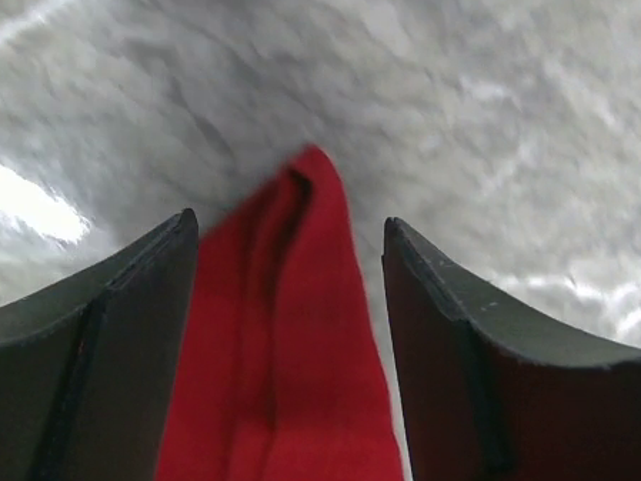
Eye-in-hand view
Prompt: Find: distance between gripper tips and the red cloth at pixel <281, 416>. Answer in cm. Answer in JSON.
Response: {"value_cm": 8}

